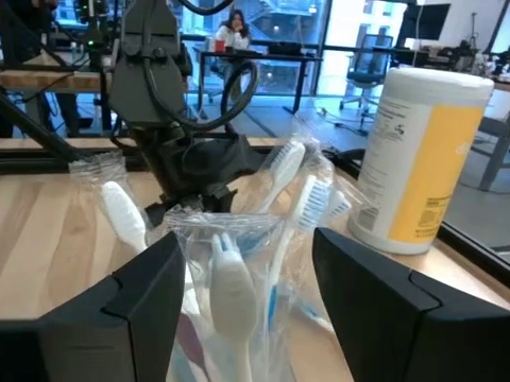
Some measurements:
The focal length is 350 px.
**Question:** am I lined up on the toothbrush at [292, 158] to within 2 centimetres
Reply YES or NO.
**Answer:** NO.

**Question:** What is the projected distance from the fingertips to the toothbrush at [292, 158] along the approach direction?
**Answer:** About 11 centimetres.

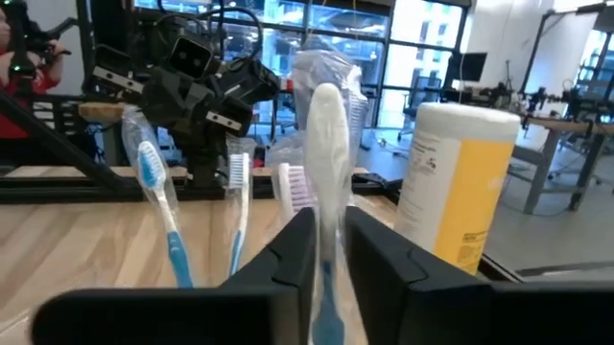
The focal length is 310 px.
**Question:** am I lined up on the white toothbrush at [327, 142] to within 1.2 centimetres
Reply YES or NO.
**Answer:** NO.

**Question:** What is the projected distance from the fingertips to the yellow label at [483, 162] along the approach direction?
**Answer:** About 21 centimetres.

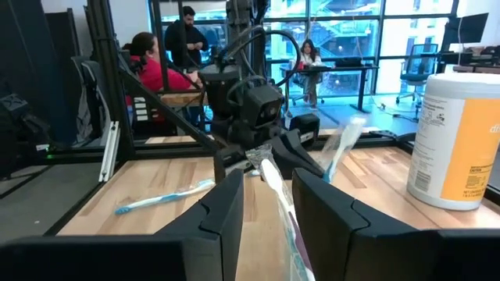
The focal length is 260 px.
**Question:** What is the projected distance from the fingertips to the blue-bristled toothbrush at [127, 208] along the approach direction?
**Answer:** About 28 centimetres.

